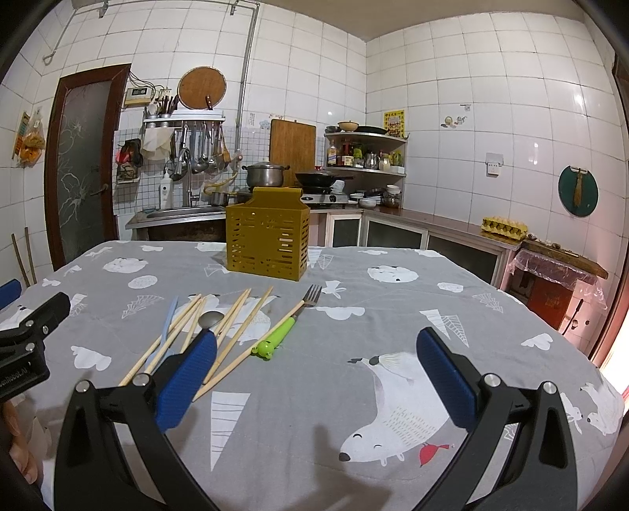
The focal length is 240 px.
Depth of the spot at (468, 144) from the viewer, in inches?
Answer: 57.1in
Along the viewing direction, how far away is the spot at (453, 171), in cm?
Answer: 161.8cm
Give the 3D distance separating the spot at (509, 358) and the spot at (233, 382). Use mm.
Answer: 331mm
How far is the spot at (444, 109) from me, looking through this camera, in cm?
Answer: 152.7cm
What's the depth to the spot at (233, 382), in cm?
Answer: 20.0cm
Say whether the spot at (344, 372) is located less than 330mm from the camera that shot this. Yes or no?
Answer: yes
